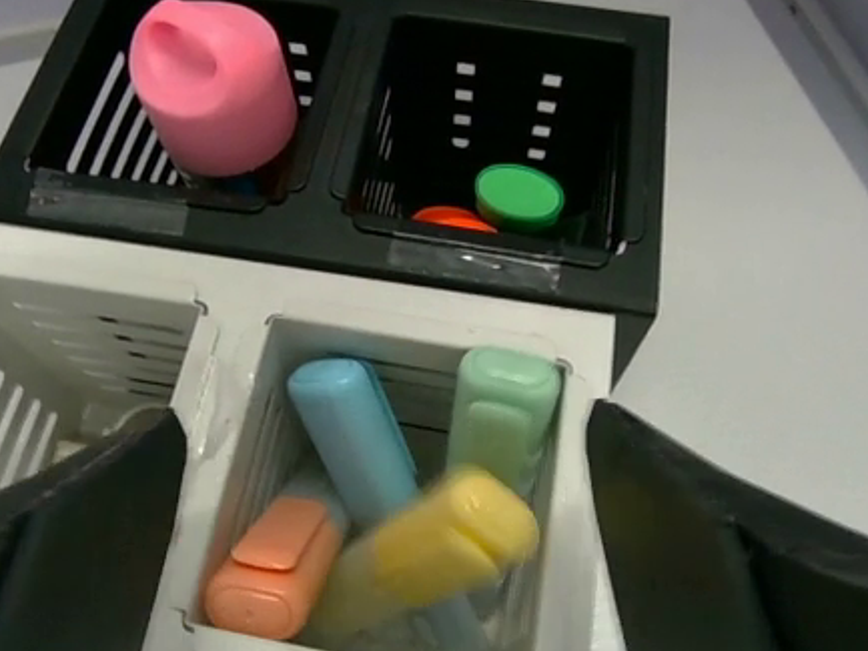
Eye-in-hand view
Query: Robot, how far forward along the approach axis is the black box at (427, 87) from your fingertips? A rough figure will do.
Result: 16 centimeters.
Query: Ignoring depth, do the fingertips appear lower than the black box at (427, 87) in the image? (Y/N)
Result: Y.
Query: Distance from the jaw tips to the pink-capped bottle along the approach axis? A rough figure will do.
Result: 11 centimeters.
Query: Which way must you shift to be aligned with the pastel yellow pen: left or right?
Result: Right.
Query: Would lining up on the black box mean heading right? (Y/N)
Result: Y.
